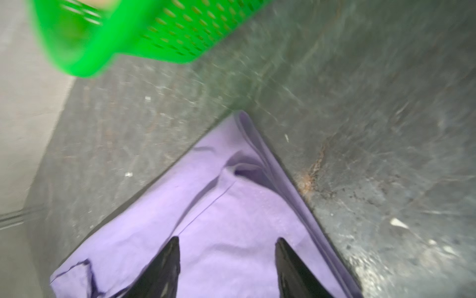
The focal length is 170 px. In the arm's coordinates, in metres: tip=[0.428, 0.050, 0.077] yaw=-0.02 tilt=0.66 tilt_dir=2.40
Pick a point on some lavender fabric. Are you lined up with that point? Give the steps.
Lavender fabric: at (225, 200)
Where the gripper would land if lowered straight down: (259, 207)
Offset right in the picture ≈ -0.033 m
Offset up in the picture ≈ 0.001 m
Picture right, in the arm's axes = (cos(yaw), sin(yaw)) = (cos(-0.02), sin(-0.02)) = (1.000, -0.020)
Picture up, in the arm's axes = (-sin(yaw), cos(yaw)) = (0.020, 1.000)
Move = offset right * picture right + offset up * picture up = -0.033 * (1.000, -0.020) + 0.001 * (0.020, 1.000) = (-0.033, 0.002) m
Goal = tip + move = (0.428, 0.050) + (-0.033, 0.002) = (0.395, 0.052) m
Distance to move = sqrt((-0.033)^2 + 0.002^2) = 0.033 m
Lined up (within 0.02 m)? 0.033 >= 0.02, so no
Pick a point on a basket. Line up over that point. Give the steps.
Basket: at (167, 30)
Where the gripper would land if lowered straight down: (259, 207)
Offset right in the picture ≈ -0.041 m
Offset up in the picture ≈ 0.121 m
Picture right, in the arm's axes = (cos(yaw), sin(yaw)) = (cos(-0.02), sin(-0.02)) = (1.000, -0.020)
Picture up, in the arm's axes = (-sin(yaw), cos(yaw)) = (0.020, 1.000)
Move = offset right * picture right + offset up * picture up = -0.041 * (1.000, -0.020) + 0.121 * (0.020, 1.000) = (-0.039, 0.122) m
Goal = tip + move = (0.428, 0.050) + (-0.039, 0.122) = (0.389, 0.172) m
Distance to move = sqrt((-0.039)^2 + 0.122^2) = 0.128 m
Lined up before the move (within 0.02 m)? 0.128 >= 0.02, so no
